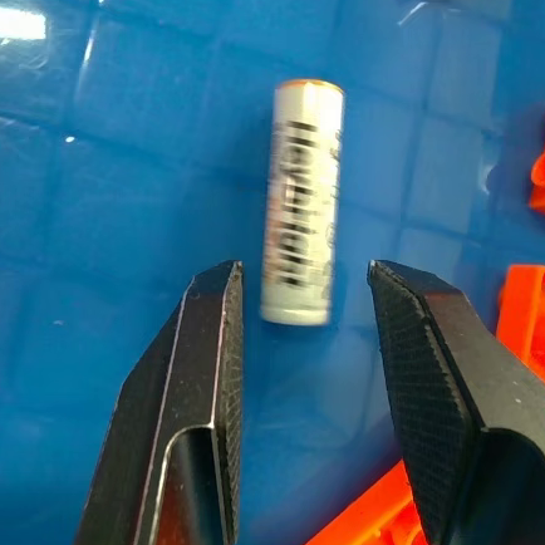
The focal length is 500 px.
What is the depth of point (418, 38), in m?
0.127
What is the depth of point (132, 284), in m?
0.108
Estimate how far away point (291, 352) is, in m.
0.114
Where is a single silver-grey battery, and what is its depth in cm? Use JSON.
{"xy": [302, 206], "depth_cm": 10.6}
